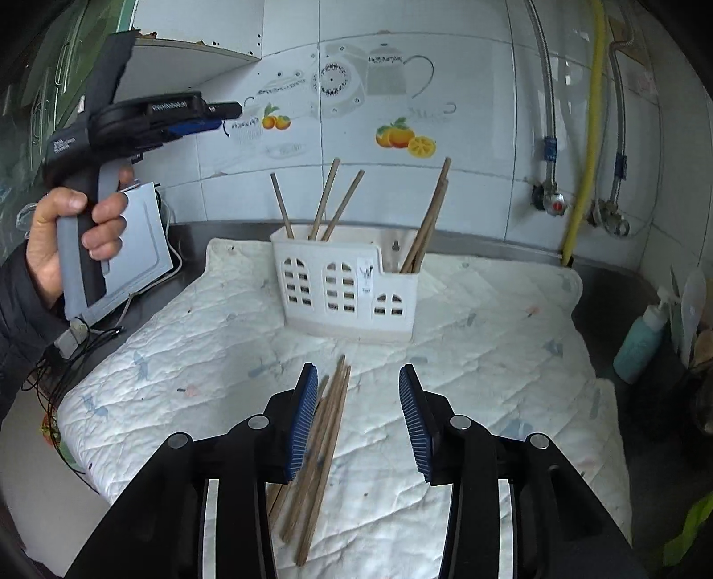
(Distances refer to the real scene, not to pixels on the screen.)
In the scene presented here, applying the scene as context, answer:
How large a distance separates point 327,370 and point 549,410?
11.04 inches

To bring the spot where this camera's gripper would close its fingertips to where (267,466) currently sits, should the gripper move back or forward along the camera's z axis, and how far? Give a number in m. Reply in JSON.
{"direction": "back", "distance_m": 0.066}

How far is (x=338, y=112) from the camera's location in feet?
1.27

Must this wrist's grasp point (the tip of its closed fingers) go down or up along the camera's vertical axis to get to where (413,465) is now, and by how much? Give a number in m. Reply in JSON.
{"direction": "down", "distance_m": 0.115}

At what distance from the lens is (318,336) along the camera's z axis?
38.9 cm

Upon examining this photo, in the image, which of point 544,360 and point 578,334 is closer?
point 544,360

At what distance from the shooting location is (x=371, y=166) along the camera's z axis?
42.5 centimetres

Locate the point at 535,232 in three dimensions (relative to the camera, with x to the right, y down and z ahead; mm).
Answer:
(309, -121, 387)

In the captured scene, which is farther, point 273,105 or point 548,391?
point 273,105

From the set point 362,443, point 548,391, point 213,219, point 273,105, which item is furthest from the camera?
point 213,219

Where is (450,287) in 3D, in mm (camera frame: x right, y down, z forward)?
(163, -26, 454)

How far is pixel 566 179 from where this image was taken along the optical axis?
318 mm

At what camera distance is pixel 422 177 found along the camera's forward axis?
0.41 meters

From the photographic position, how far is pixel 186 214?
603mm

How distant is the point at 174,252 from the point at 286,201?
388 mm

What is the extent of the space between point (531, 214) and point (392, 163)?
0.25 meters

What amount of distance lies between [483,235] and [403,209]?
0.477 feet

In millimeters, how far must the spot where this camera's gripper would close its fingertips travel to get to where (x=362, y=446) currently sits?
153

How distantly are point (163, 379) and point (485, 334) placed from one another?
1.555ft

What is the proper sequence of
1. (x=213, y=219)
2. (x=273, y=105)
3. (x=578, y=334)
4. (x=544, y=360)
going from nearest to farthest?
1. (x=544, y=360)
2. (x=578, y=334)
3. (x=273, y=105)
4. (x=213, y=219)

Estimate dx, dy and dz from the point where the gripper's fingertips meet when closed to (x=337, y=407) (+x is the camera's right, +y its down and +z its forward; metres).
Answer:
(-0.021, 0.077, 0.152)

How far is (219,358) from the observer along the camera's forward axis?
347mm

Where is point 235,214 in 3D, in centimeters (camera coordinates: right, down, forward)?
(-27.5, -20.2, 56.0)

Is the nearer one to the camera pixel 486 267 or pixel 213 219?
pixel 486 267

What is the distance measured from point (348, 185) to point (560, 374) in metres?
0.46

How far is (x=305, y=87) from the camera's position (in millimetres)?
372

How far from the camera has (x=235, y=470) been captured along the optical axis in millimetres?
56
